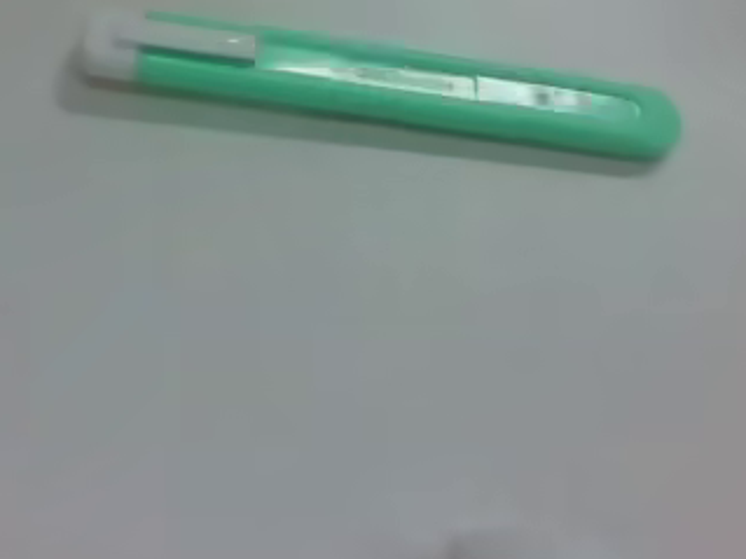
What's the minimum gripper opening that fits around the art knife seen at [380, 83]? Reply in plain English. Width-wise, the art knife seen at [380, 83] comes in at 1.7 cm.
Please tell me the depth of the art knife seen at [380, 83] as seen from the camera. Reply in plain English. The range from the camera to the art knife seen at [380, 83] is 29.5 cm.
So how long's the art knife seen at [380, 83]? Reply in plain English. Measured along its longest side, the art knife seen at [380, 83] is about 12.6 cm.
